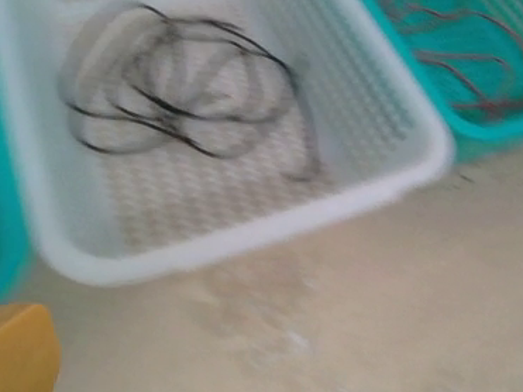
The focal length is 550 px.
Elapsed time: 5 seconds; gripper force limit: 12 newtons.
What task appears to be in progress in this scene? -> Cables or wires appear to be being sorted into separate containers.
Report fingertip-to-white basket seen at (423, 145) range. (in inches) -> 11.8
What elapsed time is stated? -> The stated elapsed time is 5 seconds.
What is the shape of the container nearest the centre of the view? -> It is roughly rectangular with rounded corners.
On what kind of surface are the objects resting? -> A plain beige surface
